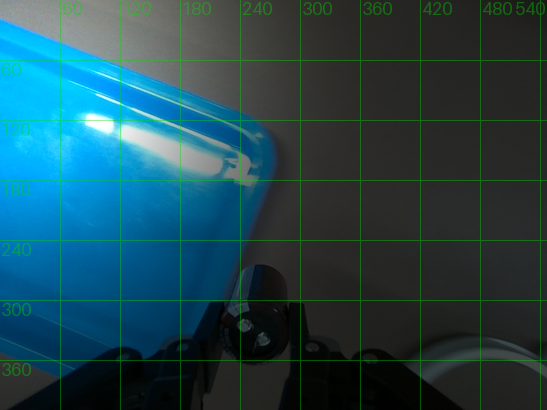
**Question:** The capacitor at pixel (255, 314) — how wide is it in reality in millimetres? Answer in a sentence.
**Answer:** The span of the capacitor at pixel (255, 314) from edge to edge is 27 millimetres.

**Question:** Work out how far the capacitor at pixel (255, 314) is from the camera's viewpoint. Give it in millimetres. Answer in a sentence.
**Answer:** The capacitor at pixel (255, 314) appears at a camera distance of 135 millimetres.

